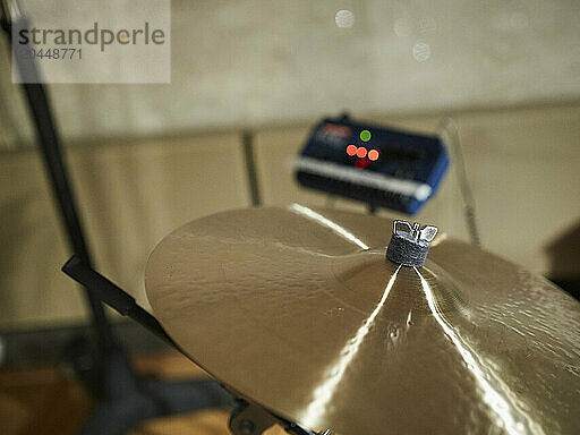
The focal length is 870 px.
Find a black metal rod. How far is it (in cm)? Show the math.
Pixel: (113, 296)
Opposite edges: (66, 262), (180, 350)
Span in the image = sqrt((180 - 66)^2 + (350 - 262)^2) = 144 px
Real span ≈ 14.0 cm
Distance = focal length * real span / span in the image = 870 * 14.0 / 144 = 84.6 cm
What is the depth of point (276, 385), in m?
0.73
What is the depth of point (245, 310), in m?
0.79
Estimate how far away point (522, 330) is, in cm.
82.4
